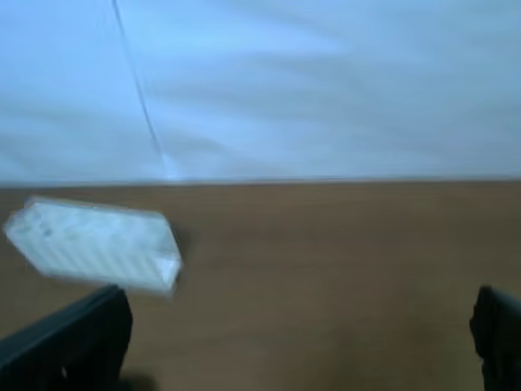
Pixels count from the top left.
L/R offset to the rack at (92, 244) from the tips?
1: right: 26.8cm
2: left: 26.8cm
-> 2
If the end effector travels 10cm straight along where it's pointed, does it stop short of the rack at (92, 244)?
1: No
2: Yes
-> 2
